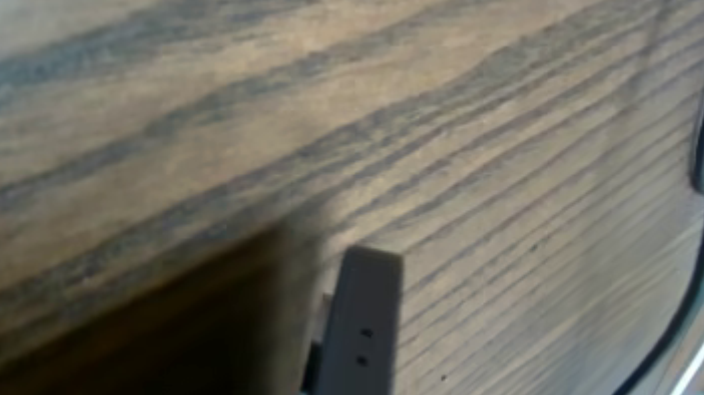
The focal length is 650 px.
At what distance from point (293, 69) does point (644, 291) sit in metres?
0.257

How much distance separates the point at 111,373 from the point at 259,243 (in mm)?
25

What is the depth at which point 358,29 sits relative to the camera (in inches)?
3.27

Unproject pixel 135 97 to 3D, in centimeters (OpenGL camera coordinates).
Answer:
(-2.2, 1.0, -6.3)

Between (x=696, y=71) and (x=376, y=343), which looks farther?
(x=696, y=71)

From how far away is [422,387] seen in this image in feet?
0.502

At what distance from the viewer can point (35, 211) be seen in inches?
2.37

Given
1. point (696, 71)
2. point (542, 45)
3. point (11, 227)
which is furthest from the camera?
point (696, 71)

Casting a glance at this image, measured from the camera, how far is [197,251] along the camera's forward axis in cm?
7.9

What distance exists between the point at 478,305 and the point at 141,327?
96 millimetres

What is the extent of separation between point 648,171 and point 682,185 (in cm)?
5.2

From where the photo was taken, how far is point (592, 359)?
27.8cm

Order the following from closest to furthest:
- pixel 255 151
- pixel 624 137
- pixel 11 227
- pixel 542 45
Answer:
pixel 11 227
pixel 255 151
pixel 542 45
pixel 624 137

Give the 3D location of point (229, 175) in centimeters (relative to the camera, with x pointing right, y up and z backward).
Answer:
(-1.5, 0.3, -7.7)

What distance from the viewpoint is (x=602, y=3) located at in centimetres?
13.2

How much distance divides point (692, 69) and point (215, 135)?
6.65 inches

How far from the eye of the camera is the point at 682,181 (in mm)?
250

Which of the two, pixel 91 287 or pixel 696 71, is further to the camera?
pixel 696 71

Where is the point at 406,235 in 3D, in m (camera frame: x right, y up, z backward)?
(0.009, -0.007, -0.115)

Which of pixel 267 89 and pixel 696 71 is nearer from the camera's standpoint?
pixel 267 89

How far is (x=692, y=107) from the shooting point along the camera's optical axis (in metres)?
0.214

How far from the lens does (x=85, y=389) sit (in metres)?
0.074

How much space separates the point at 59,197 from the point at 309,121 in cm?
3.4
